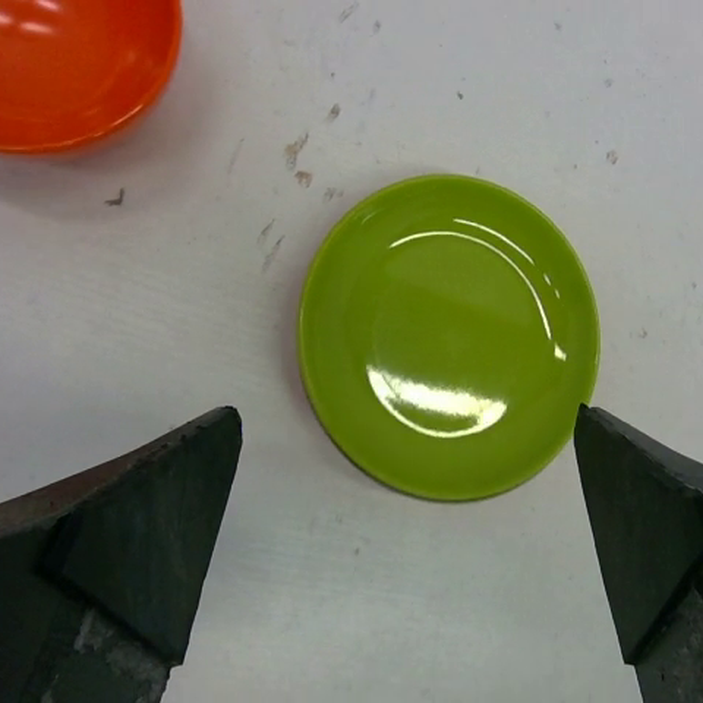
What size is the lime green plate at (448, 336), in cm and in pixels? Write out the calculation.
Real span ≈ 15.2 cm
Edges: (448, 176), (448, 500)
Span in pixels = 500 - 176 = 324 px
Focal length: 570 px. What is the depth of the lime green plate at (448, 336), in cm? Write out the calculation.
Depth = focal length · real span / span in pixels = 570 · 15.2 / 324 = 26.7 cm
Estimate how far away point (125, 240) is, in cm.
25.0
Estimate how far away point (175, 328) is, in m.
0.254
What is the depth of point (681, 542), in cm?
8.9
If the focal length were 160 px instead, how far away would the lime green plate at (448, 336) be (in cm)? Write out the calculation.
Depth = focal length · real span / span in pixels = 160 · 15.2 / 324 = 7.5 cm
